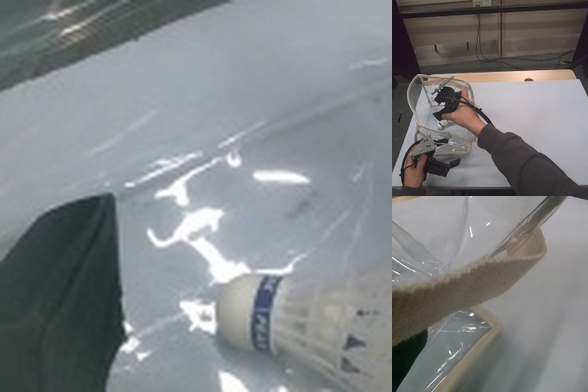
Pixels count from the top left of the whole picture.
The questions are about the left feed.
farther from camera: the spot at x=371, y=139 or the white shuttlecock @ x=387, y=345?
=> The more distant is the spot at x=371, y=139.
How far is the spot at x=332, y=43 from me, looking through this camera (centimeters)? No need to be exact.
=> Somewhere near 31 centimeters.
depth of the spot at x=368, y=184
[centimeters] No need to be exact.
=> Estimated at 27 centimeters.
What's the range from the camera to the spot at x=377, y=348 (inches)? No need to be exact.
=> Close to 8 inches.
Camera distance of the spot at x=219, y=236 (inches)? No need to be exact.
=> Somewhere near 10 inches.
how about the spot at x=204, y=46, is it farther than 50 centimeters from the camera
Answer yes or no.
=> No.
